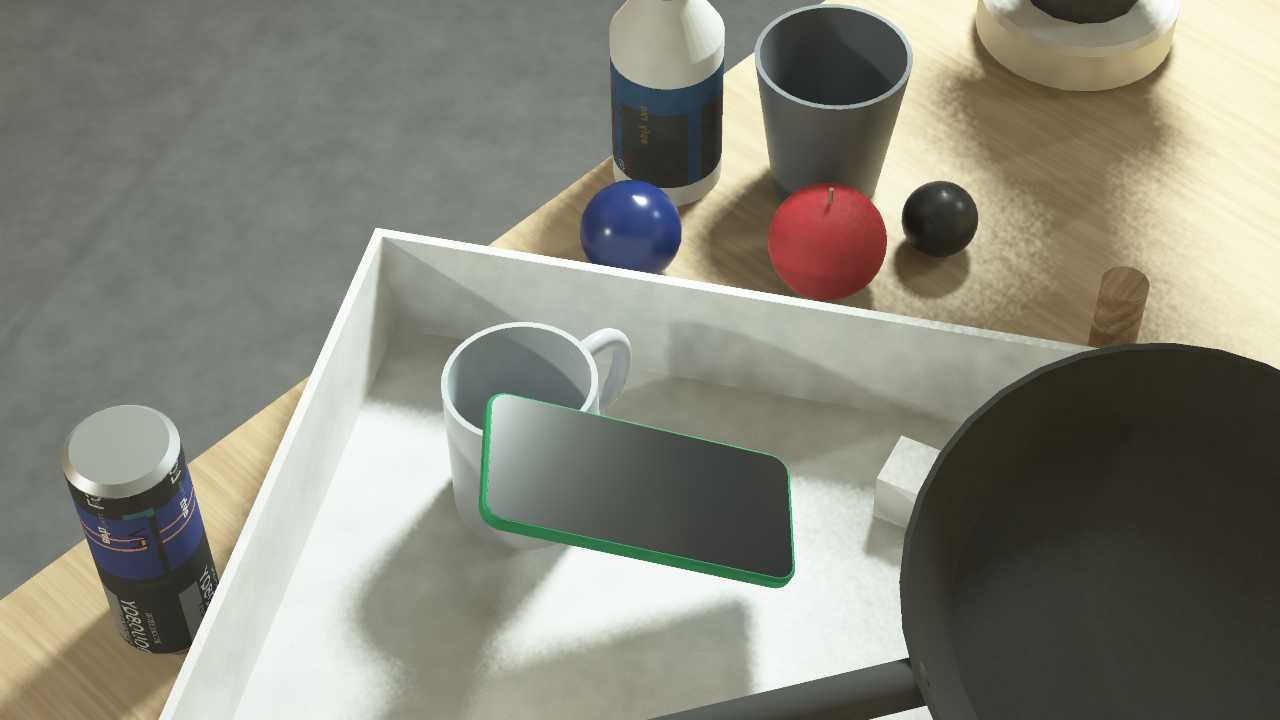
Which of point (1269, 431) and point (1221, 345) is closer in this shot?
point (1269, 431)

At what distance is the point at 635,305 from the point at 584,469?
0.15 metres

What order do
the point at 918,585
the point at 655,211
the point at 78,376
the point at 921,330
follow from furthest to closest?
the point at 78,376
the point at 655,211
the point at 921,330
the point at 918,585

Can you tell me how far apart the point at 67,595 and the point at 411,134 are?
61.20 inches

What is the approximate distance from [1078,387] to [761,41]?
32.0 centimetres

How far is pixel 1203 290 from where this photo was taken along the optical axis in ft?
3.97

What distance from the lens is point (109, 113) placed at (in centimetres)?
261.9

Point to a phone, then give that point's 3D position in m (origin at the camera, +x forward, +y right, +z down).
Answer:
(635, 491), at (1.014, -0.002, 0.061)

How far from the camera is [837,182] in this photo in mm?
1223

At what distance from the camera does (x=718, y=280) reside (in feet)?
4.00

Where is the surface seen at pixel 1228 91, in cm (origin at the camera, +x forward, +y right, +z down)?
(131.6, 35.6, -16.2)

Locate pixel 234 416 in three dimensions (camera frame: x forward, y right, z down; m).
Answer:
(2.308, -0.430, 0.060)

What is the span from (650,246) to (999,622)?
1.040 feet

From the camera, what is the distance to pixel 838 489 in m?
1.12

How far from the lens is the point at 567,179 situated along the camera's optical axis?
2.54 metres

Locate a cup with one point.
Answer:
(830, 73)

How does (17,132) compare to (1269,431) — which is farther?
(17,132)

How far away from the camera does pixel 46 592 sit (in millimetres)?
1085

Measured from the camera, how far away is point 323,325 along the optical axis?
2.39 m
